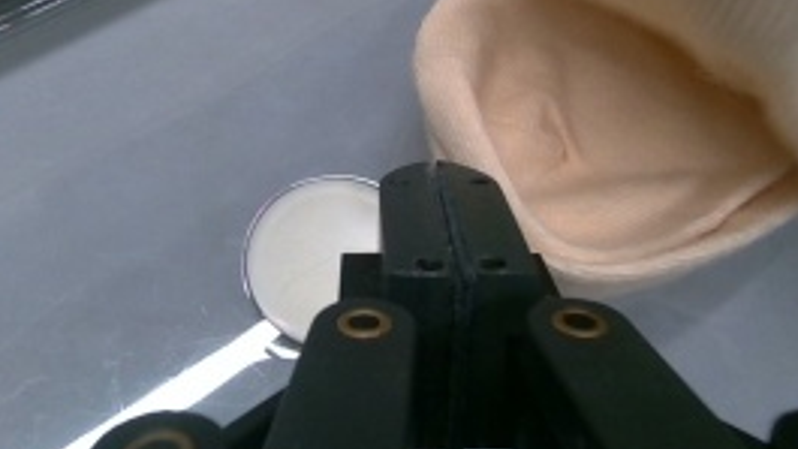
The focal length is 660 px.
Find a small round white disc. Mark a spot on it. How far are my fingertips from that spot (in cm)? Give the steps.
Where the fingertips would meet: at (420, 224), depth: about 11.4 cm
Small round white disc: at (314, 227), depth: about 13.4 cm
Ahead = object depth - fingertip depth = 13.4 - 11.4 = 2.0 cm
Right of the fingertips: about -2.0 cm
Down from the fingertips: about 0.2 cm
Total distance = sqrt(ahead^2 + right^2 + down^2) = sqrt(2.0^2 + (-2.0)^2 + 0.2^2) = 2.8 cm
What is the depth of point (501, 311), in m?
0.065
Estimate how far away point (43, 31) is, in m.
0.157
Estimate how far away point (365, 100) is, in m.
0.153
